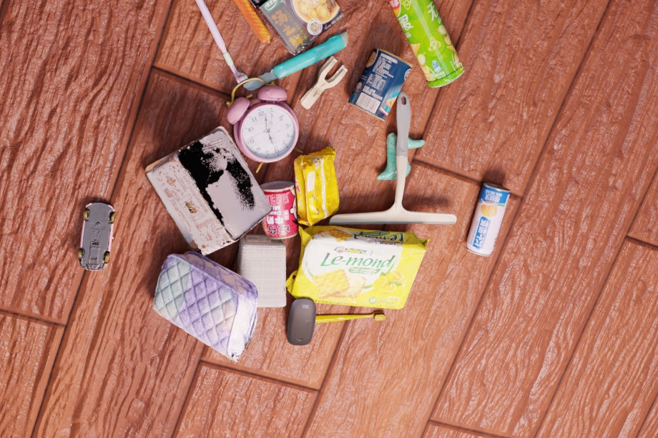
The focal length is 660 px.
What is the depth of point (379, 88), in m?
1.120
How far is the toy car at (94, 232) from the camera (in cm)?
115.5
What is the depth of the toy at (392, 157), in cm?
121.8
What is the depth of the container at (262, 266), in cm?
119.2
